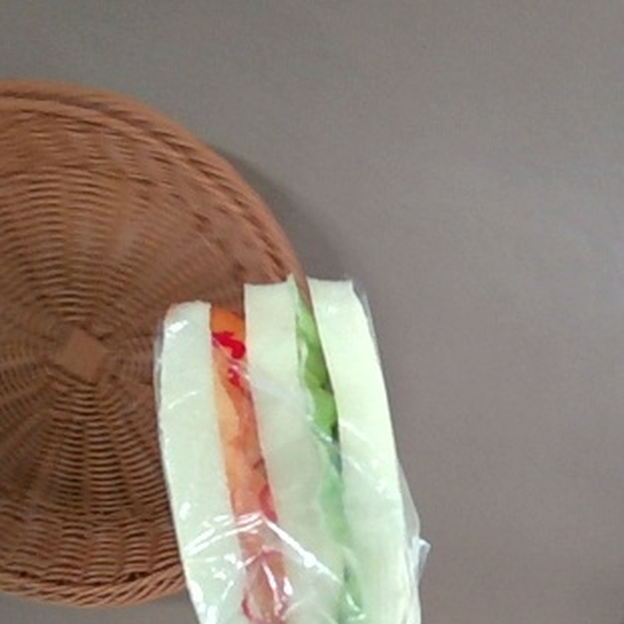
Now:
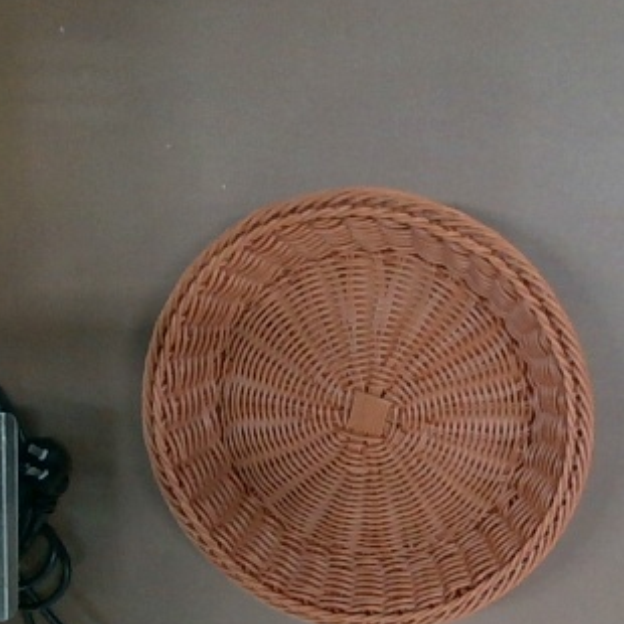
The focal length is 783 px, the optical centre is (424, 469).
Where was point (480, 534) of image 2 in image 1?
hidden
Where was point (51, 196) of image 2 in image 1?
out of view
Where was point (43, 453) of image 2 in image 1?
out of view
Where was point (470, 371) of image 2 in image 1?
hidden
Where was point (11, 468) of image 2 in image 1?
out of view
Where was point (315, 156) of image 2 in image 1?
[91, 49]
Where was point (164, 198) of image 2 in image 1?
out of view
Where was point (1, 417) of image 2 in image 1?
out of view
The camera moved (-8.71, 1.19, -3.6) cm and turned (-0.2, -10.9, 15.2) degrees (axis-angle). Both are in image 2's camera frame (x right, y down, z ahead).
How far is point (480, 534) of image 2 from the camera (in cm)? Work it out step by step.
Match in image 1: hidden, so can't triangulate
Estimated depth ≈ 55.2 cm
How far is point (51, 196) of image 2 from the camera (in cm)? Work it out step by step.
Match in image 1: out of view, so can't triangulate
Estimated depth ≈ 52.9 cm
